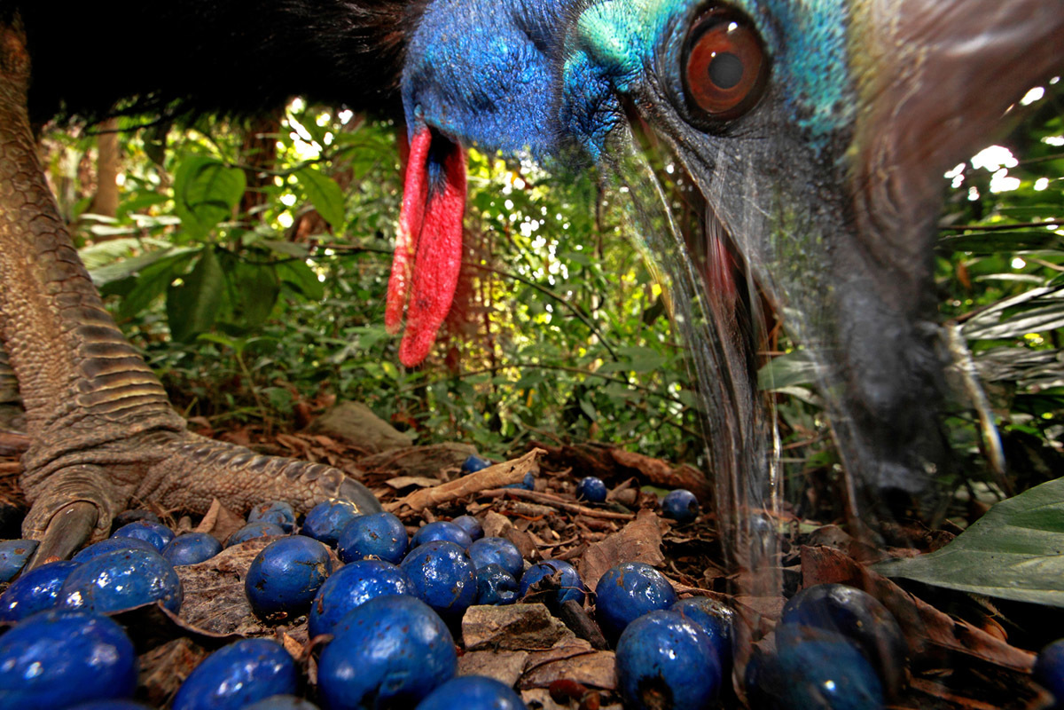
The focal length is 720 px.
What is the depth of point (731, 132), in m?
0.153
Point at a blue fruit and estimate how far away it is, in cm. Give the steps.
Position in the image: (121, 582)
Edges: (59, 588), (179, 579)
Size in pixels = √((179 - 59)² + (588 - 579)²) = 120 px
Real size ≈ 2.6 cm
Depth = focal length × real size / size in pixels = 720 × 2.6 / 120 = 15.6 cm
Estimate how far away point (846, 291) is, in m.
0.126
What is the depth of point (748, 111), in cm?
15.0
